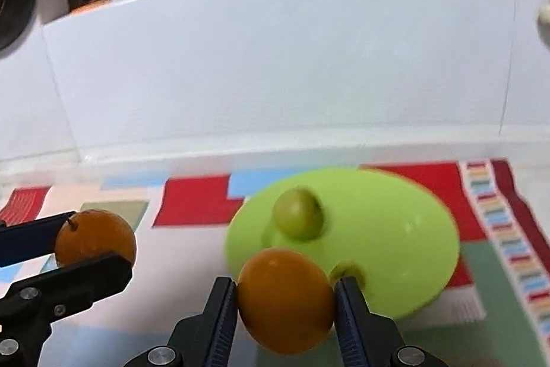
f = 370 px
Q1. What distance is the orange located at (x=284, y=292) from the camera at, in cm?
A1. 10.4 cm

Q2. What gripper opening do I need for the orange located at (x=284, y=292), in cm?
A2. 2.9 cm

